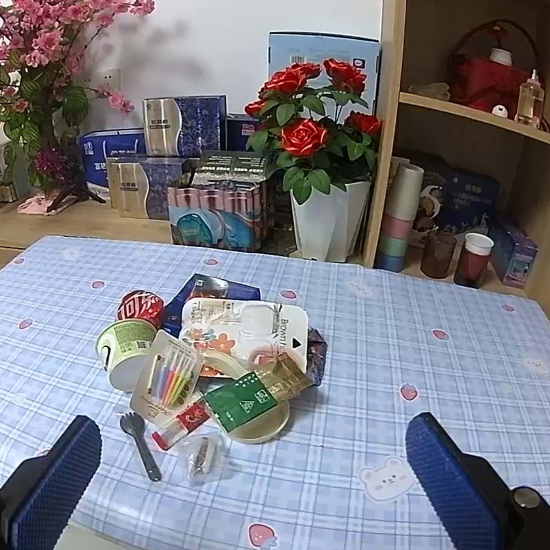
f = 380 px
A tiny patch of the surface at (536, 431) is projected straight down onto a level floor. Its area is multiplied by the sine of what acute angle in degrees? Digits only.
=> 90
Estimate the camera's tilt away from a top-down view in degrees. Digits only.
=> 59
